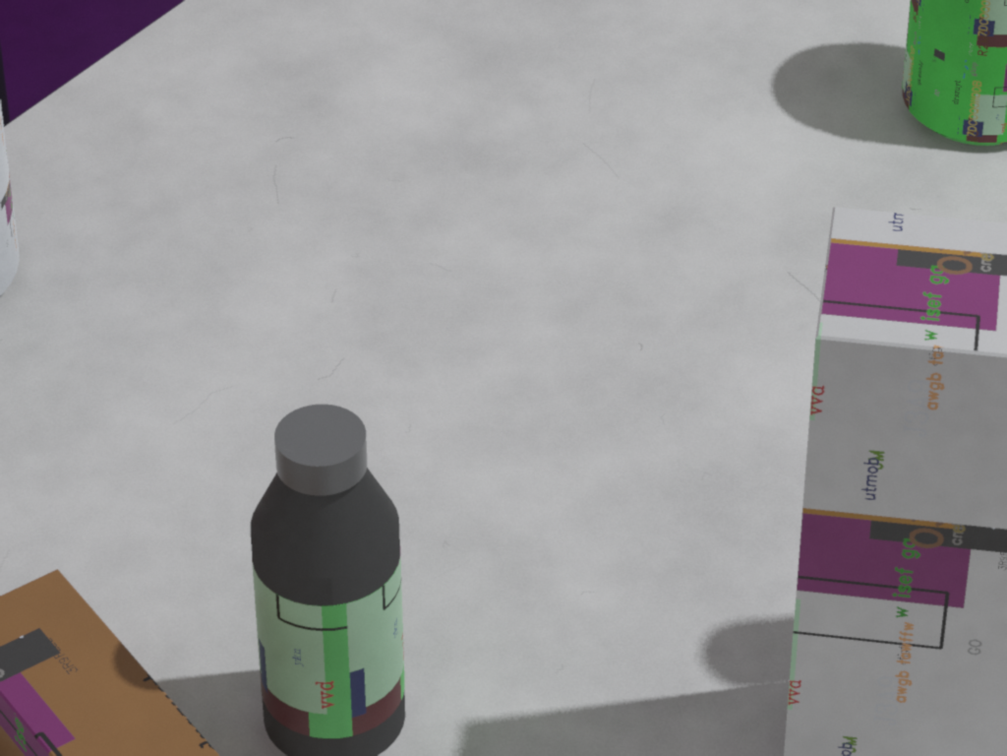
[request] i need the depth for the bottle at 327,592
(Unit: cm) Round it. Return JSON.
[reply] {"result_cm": 114}
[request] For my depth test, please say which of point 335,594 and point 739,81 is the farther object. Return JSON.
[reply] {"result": "point 739,81"}
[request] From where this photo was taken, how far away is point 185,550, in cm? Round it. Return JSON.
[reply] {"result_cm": 128}
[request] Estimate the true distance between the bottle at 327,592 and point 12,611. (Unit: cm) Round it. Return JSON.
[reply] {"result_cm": 13}
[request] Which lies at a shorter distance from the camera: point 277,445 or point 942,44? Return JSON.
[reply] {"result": "point 277,445"}
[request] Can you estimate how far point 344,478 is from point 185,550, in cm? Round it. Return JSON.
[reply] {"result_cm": 17}
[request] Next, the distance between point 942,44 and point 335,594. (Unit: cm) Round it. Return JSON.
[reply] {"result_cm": 42}
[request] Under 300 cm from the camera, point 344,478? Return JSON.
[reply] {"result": true}
